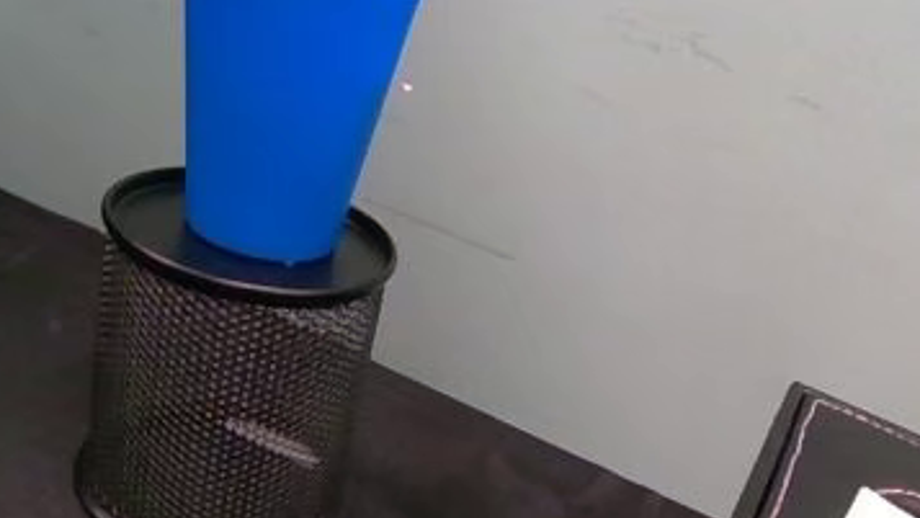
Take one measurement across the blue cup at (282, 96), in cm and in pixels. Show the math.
Real size ≈ 5.1 cm
Endpoints: (187, 65), (376, 127)
Size in the image = √((376 - 187)² + (127 - 65)²) = 199 px
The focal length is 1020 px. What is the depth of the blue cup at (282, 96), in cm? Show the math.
Distance from the camera = focal length · real size / size in the image = 1020 · 5.1 / 199 = 26.1 cm
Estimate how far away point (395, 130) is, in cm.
73.8
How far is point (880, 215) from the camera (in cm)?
65.7
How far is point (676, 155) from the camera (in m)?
0.683
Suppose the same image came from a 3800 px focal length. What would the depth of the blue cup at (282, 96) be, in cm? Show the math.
Distance from the camera = focal length · real size / size in the image = 3800 · 5.1 / 199 = 97.4 cm
